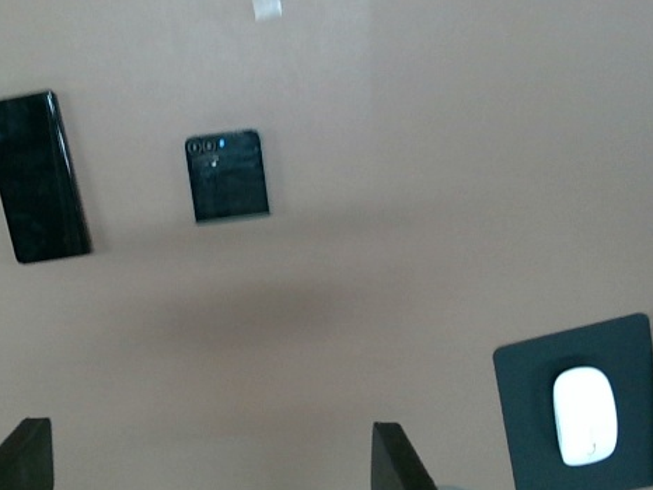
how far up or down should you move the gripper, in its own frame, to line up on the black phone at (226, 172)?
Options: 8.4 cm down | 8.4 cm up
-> 8.4 cm up
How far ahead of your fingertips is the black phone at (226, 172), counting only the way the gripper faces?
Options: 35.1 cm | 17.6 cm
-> 35.1 cm
